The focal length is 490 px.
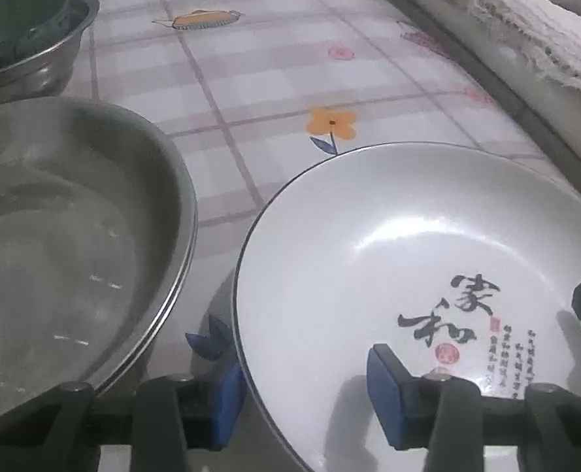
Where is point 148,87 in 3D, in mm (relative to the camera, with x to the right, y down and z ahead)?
(-98, -102, 314)

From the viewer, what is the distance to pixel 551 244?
20.4cm

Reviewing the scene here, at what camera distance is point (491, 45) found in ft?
1.247

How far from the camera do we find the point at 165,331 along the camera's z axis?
0.188 metres

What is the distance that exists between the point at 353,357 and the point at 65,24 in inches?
10.91

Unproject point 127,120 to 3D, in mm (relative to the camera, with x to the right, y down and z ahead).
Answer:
(-80, -56, 224)

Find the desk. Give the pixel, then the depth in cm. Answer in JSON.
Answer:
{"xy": [251, 70], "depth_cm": 33.3}

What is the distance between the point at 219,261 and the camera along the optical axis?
0.705ft

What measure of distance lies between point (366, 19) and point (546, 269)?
308 mm

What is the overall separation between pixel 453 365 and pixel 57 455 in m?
0.148

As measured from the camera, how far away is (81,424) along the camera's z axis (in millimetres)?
79

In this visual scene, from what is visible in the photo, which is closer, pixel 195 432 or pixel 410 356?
pixel 195 432

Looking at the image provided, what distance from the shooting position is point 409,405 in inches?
4.03

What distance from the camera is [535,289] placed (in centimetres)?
19.7

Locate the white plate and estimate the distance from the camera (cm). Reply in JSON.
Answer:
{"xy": [434, 253], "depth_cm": 20.7}

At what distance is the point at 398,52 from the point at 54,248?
29.6 cm

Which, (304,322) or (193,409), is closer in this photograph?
(193,409)

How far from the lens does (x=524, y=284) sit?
0.199 m

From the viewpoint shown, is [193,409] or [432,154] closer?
[193,409]
